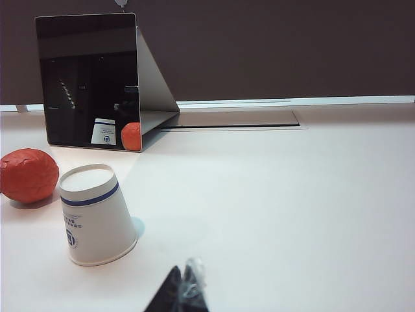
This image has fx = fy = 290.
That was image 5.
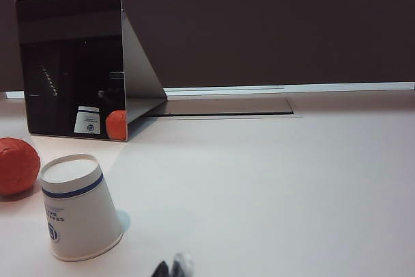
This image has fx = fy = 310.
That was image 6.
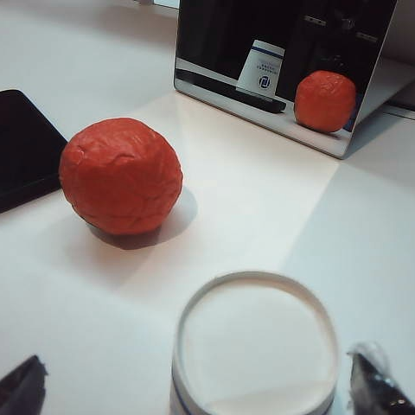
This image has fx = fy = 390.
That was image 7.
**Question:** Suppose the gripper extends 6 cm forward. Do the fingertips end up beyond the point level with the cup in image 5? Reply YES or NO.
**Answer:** NO

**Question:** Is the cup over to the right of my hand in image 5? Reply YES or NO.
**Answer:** NO

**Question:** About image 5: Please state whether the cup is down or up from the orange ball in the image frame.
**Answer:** down

